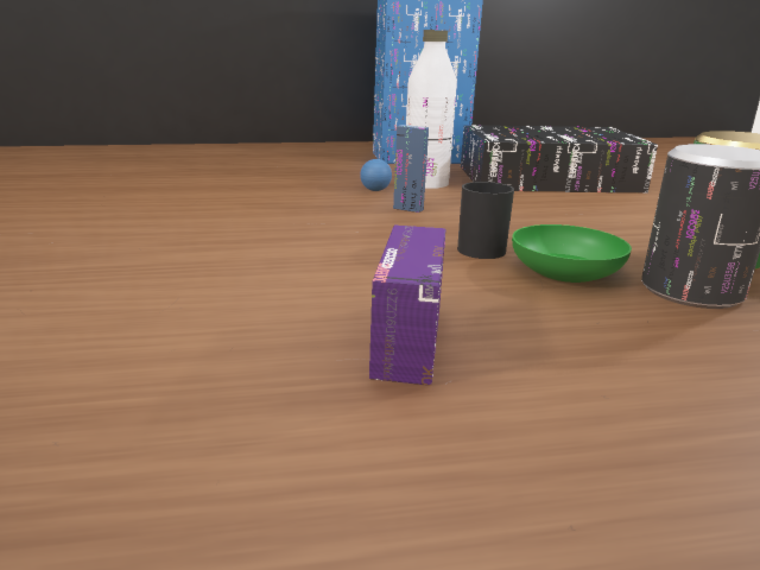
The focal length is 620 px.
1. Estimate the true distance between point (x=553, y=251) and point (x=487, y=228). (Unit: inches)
3
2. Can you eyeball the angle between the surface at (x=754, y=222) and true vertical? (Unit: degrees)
0
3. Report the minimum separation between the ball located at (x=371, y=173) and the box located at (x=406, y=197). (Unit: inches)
2
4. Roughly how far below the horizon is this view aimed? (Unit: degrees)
22
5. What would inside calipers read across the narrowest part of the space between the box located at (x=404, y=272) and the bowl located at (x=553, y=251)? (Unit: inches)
4
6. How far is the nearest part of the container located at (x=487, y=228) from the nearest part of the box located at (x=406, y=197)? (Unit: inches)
4
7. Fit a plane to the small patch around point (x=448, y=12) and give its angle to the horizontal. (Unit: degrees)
90
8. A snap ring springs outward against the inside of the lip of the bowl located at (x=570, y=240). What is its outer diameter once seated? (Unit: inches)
4
